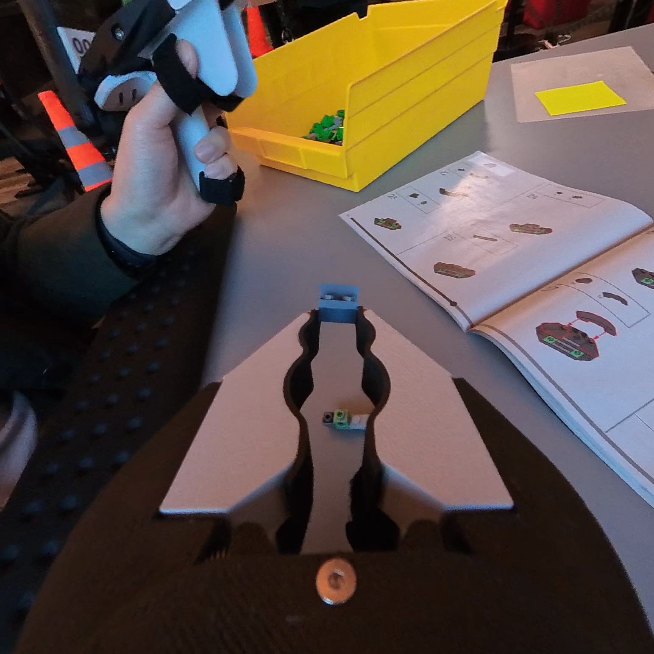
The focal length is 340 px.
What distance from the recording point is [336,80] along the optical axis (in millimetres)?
520

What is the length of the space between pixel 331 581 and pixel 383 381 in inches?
2.08

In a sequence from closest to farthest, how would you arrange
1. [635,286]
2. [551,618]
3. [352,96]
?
[551,618] → [635,286] → [352,96]

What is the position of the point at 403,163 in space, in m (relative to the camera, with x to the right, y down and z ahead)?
(0.090, -0.189, 0.405)

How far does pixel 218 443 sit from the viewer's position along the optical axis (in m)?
0.08

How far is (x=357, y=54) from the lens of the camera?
1.735 ft

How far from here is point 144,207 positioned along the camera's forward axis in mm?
269

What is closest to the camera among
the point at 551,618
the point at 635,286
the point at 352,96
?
the point at 551,618

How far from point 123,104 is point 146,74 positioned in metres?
0.04

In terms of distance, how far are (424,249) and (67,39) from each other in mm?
302

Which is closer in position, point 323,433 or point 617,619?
point 617,619

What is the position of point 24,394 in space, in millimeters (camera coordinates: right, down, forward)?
(-247, 56, 289)

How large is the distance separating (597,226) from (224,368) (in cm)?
30.2

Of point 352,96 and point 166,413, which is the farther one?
point 352,96

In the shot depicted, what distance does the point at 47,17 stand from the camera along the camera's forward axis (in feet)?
0.83

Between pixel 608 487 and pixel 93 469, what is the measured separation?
0.887 ft

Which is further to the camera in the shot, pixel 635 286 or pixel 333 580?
pixel 635 286

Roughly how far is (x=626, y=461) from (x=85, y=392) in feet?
1.05

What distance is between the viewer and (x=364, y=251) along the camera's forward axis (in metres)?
0.31

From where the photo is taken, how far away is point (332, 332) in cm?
25.4

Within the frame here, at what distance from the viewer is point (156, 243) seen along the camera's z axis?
296 millimetres

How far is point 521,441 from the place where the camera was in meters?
0.07

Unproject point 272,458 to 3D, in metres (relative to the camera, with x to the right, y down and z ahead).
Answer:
(-0.012, 0.028, 0.072)
